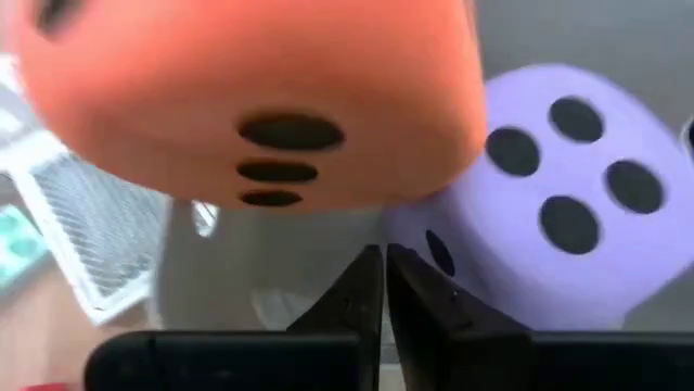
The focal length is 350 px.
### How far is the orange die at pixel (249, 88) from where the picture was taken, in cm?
It's about 5.3cm away.

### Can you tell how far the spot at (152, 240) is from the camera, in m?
0.166m.

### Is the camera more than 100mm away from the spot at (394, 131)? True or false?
False

